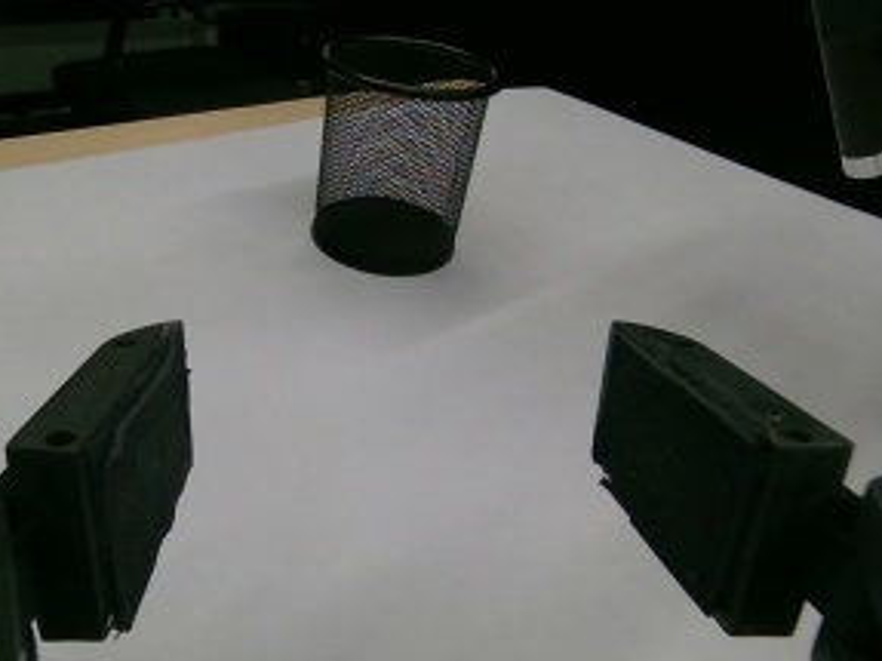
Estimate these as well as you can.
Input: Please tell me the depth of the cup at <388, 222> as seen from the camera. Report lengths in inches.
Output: I'd say 13.4 in.
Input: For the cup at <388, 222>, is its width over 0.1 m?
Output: No.
